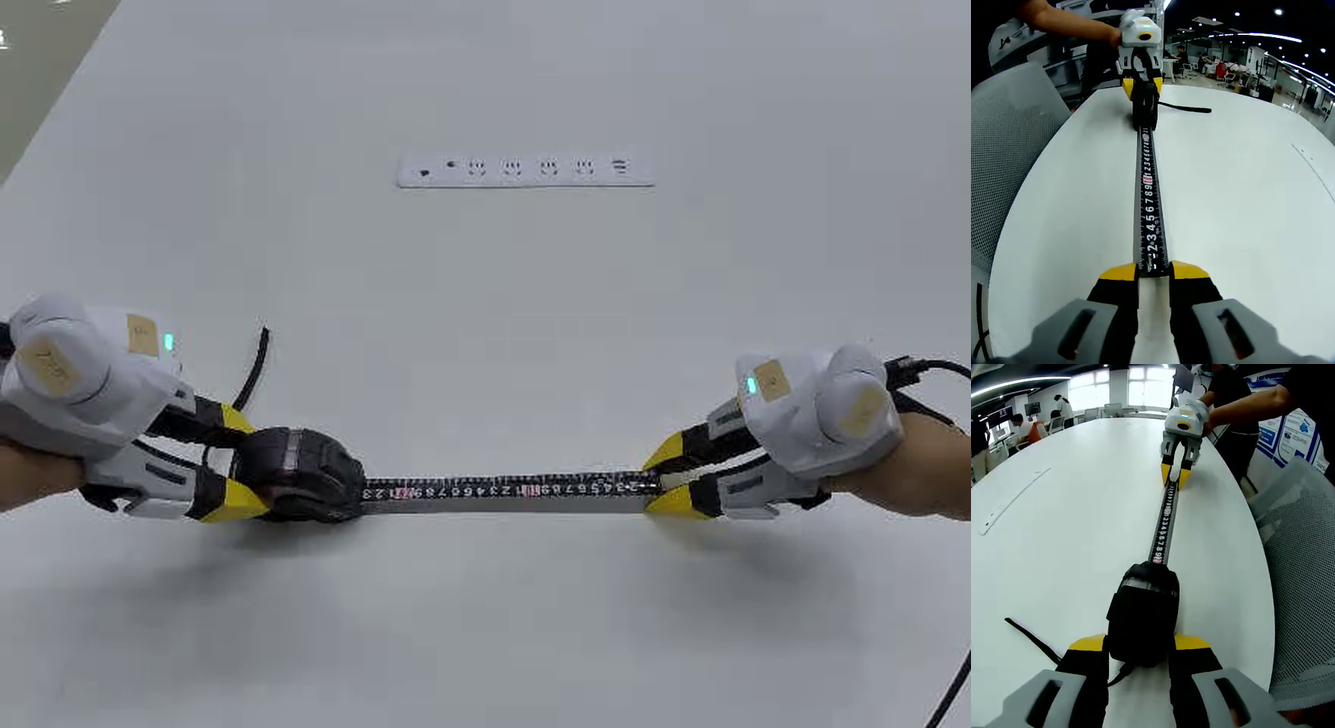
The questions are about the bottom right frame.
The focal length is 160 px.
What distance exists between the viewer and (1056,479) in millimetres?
343

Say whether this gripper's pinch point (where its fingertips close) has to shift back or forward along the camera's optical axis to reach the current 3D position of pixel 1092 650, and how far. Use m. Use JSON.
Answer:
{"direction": "back", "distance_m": 0.037}

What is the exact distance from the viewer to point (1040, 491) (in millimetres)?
307

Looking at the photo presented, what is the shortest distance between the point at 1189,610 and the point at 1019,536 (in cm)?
30.5

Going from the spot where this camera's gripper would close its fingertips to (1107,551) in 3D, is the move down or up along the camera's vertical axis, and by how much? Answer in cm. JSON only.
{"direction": "up", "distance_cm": 5.8}

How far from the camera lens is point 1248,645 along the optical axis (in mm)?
150

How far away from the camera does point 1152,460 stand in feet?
1.41

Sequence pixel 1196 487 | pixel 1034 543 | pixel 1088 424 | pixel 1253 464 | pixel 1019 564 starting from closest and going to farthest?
1. pixel 1019 564
2. pixel 1034 543
3. pixel 1196 487
4. pixel 1088 424
5. pixel 1253 464

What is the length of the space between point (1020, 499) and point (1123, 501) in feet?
0.91

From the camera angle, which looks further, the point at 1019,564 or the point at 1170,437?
the point at 1170,437

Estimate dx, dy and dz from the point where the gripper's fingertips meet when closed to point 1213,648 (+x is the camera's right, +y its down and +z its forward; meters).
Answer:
(0.074, 0.052, 0.038)

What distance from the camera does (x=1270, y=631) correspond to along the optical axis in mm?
161

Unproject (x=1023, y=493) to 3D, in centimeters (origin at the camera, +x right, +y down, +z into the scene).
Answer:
(-33.7, -14.7, 30.6)

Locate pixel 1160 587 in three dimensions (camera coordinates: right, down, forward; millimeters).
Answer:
(5, 26, 98)

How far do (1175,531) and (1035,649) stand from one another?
261 millimetres

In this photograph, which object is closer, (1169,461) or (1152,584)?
(1152,584)

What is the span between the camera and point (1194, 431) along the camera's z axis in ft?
0.83

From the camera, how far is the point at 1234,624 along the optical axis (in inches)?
6.64

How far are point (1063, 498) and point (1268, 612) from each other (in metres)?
0.43

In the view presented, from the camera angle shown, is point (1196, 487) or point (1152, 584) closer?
point (1152, 584)

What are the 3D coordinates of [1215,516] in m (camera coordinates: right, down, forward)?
(0.120, -0.057, 0.291)

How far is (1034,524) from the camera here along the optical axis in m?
0.24

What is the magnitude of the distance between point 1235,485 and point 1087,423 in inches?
52.83

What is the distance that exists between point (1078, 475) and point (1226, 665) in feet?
1.56

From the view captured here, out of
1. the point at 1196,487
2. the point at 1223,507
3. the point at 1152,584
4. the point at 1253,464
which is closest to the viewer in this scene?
the point at 1152,584

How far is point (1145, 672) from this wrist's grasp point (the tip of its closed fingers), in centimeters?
6.9

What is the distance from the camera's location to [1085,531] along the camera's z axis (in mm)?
237
